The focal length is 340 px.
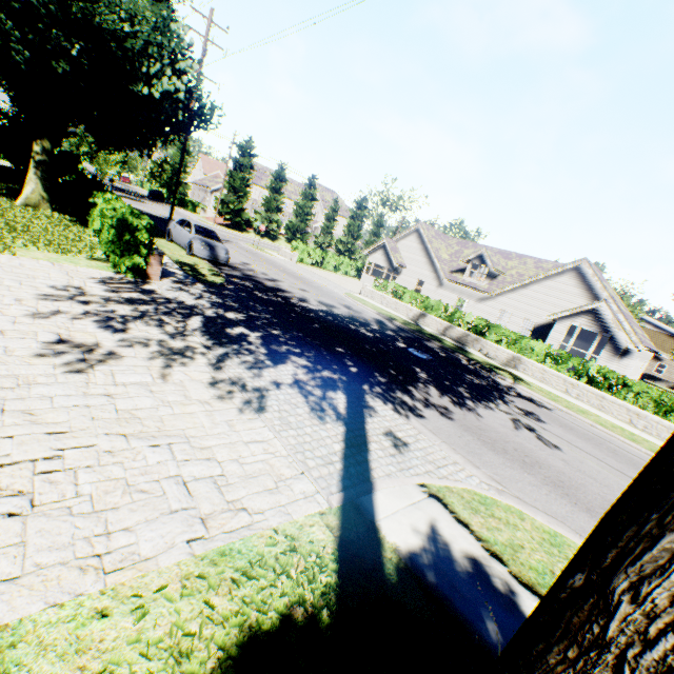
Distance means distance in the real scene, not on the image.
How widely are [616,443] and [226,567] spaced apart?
13.1 meters

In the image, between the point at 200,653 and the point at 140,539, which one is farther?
the point at 140,539

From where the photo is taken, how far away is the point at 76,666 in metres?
2.17

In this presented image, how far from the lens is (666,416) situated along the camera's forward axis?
13.8 metres

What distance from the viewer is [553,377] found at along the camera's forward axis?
16.2 meters

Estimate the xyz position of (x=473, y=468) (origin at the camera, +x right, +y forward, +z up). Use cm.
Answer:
(255, 631, -245)

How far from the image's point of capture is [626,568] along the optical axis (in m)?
0.91

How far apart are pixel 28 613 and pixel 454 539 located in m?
4.14

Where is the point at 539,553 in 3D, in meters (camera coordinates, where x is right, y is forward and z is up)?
(2.73, 4.54, -2.91)

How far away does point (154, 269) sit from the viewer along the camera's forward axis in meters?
10.9

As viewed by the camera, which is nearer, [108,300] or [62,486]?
[62,486]

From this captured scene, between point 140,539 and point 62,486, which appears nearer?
point 140,539

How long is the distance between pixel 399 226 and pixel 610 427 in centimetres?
5755

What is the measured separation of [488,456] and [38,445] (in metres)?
7.29

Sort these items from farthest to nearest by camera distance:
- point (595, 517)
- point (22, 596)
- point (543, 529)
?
point (595, 517)
point (543, 529)
point (22, 596)

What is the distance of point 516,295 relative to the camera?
27250 mm

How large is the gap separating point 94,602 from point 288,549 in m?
1.63

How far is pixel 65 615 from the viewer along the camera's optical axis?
2.38 meters

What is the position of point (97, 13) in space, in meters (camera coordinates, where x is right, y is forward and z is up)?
(-8.03, 11.29, 10.85)

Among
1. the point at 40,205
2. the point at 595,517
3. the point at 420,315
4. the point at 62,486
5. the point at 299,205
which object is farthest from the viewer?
the point at 299,205

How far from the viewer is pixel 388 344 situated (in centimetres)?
1352

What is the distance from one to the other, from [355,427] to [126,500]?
3.73 meters

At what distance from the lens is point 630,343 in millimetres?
20656
